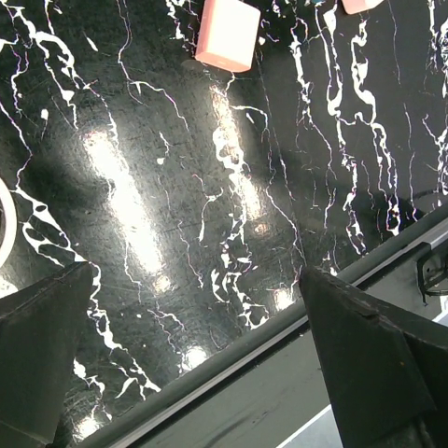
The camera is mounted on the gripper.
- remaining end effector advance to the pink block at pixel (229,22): 20.5 centimetres
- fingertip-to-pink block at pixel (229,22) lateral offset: right by 2.0 centimetres
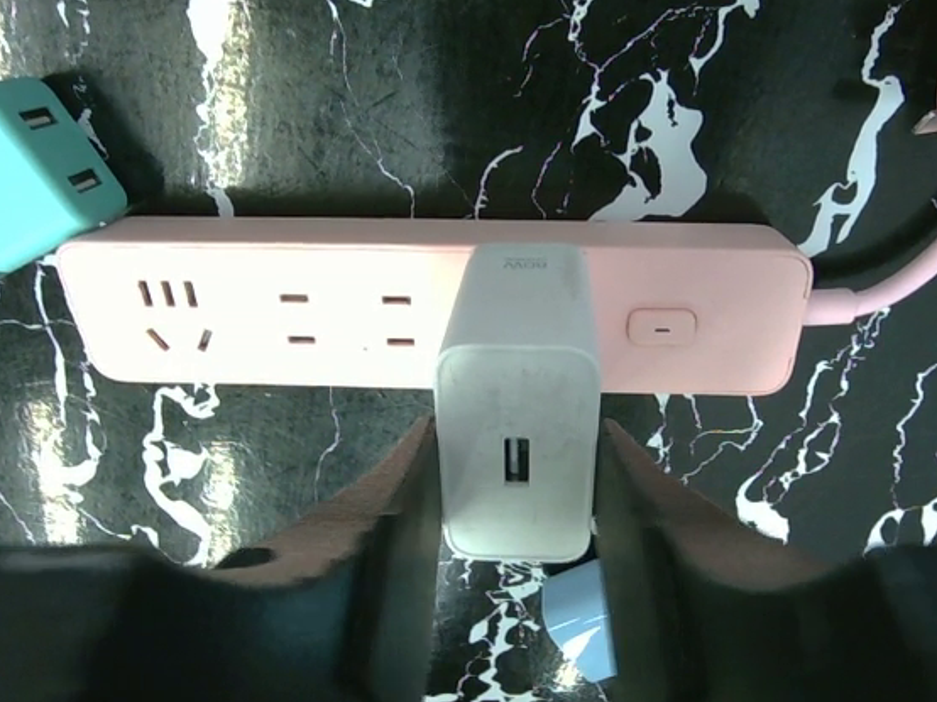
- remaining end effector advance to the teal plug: 5.8 centimetres
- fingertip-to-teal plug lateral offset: left by 12.0 centimetres
